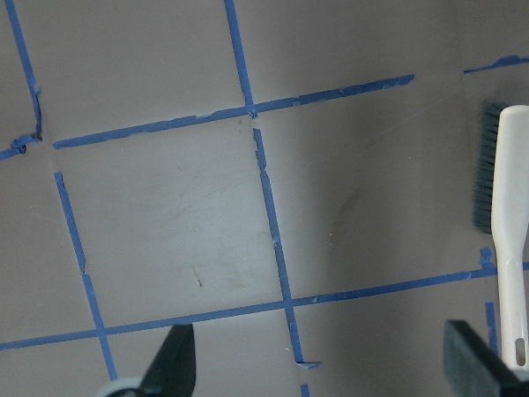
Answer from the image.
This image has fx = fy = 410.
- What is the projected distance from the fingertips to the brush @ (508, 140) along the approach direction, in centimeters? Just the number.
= 25.9
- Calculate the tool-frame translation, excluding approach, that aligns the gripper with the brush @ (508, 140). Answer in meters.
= right by 0.209 and up by 0.075
